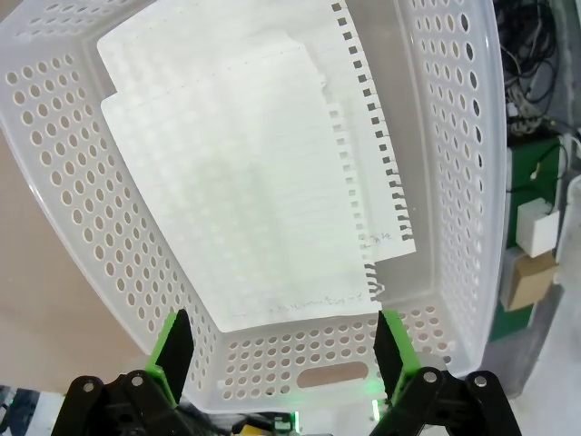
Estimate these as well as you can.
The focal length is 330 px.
Q1. Can you tell if the surface at <297, 98> is closer to the camera than the surface at <335, 19>? (yes/no)
A1. no

Q2. Determine the distance from the surface at <297, 98> to the surface at <354, 330>. Round it.
A2. approx. 7 inches

Q3. Of the two, the surface at <255, 83> and the surface at <241, 168>, which is closest to the camera?
A3. the surface at <255, 83>

Q4. depth of the surface at <300, 78>
Round it.
A4. approx. 7 inches

Q5. the surface at <131, 88> or the surface at <354, 330> nearer to camera
A5. the surface at <131, 88>

Q6. Measure how far the surface at <131, 88> and the surface at <241, 168> are from each other. Round it.
A6. approx. 3 inches

